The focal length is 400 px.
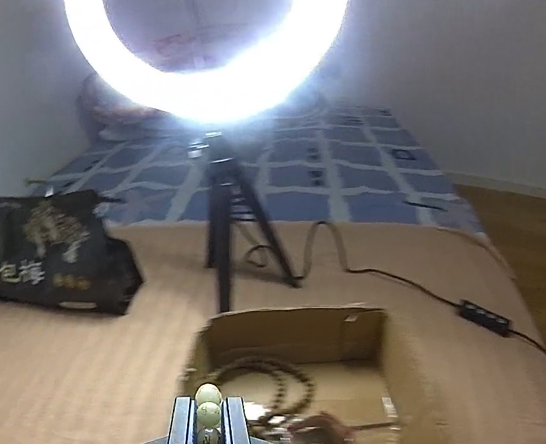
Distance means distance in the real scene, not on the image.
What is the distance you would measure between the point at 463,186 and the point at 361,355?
5.090ft

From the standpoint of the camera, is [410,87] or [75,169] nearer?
[75,169]

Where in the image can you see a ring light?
(207, 0)

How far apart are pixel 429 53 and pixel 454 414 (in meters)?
1.50

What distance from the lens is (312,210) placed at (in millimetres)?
676

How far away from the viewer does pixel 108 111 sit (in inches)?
43.70

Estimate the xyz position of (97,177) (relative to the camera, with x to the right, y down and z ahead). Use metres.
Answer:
(-0.417, -0.122, 0.894)

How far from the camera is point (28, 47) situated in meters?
0.85

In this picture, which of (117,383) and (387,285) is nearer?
(117,383)

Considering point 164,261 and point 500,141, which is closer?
point 164,261

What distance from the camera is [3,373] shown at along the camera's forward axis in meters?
0.33

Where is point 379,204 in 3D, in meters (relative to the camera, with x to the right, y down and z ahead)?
(0.189, -0.035, 0.693)

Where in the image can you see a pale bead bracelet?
(207,439)

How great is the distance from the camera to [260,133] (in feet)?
3.68

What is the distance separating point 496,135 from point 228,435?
1.84 metres

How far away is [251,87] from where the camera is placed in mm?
333

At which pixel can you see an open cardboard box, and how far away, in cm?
[404, 359], 29.5 cm

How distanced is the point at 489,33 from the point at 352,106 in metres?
0.71

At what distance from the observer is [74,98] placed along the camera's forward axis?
1.10m

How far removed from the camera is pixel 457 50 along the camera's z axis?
4.608ft
